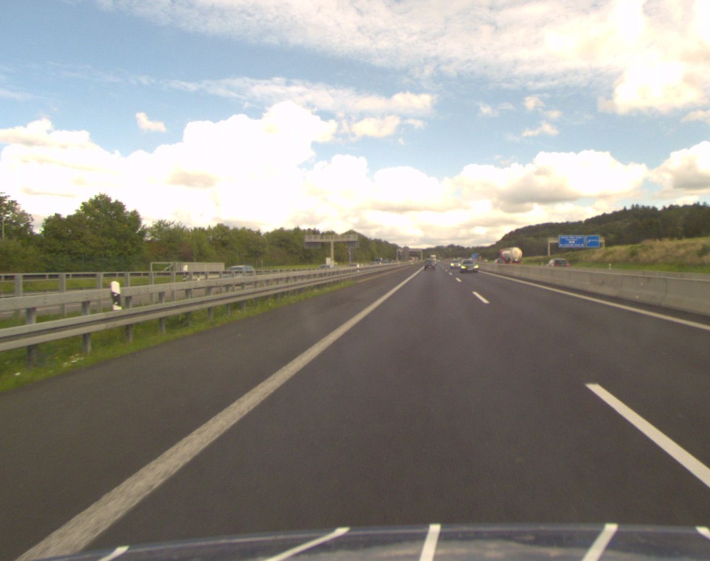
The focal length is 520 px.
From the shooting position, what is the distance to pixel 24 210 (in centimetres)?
6822

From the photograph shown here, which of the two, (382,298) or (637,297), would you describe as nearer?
(637,297)

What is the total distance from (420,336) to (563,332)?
3.08 m

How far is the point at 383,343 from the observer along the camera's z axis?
1071 cm

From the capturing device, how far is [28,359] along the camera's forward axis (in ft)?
30.5

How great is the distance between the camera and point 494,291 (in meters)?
23.9

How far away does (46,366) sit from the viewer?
9047 mm

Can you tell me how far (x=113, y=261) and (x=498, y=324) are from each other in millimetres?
76164

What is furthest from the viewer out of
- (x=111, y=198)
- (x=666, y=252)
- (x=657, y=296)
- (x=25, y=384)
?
(x=111, y=198)

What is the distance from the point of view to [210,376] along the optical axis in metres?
8.45

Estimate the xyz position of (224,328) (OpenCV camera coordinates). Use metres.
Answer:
(-3.27, 1.25, 14.70)

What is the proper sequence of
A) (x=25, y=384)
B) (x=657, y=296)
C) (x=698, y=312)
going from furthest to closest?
(x=657, y=296), (x=698, y=312), (x=25, y=384)

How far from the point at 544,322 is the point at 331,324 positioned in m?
5.53

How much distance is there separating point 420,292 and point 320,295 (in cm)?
489

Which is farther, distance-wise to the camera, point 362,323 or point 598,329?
point 362,323

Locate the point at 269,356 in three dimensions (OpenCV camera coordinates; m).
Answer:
(-1.42, 1.36, 9.81)

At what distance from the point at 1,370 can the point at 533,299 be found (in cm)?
1573

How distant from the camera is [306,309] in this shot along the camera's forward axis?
743 inches

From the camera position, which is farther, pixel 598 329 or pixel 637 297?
pixel 637 297

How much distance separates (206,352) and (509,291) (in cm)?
1644

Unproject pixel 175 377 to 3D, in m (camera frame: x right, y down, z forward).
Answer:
(-2.62, 1.47, 8.56)

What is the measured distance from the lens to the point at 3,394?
25.6 ft

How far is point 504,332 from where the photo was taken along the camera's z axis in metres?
11.0
